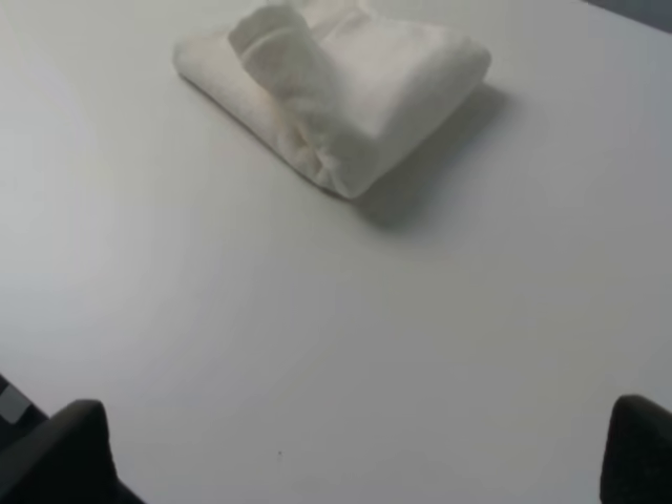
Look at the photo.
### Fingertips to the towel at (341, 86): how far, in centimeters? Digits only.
37.1

